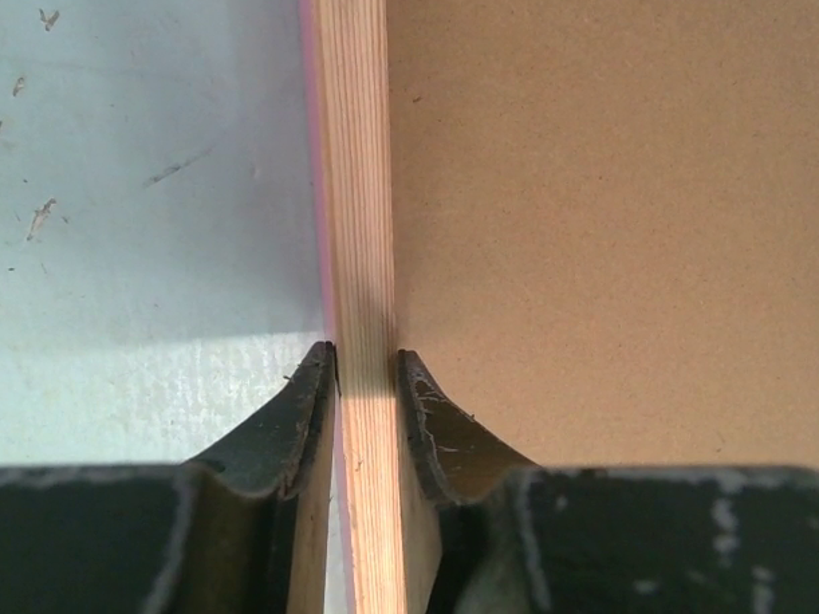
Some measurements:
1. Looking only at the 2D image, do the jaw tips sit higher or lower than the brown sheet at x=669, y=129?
lower
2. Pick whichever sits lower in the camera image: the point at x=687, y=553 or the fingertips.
the point at x=687, y=553
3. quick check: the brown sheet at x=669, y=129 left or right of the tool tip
right
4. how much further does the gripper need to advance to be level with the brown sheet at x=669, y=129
5.3cm
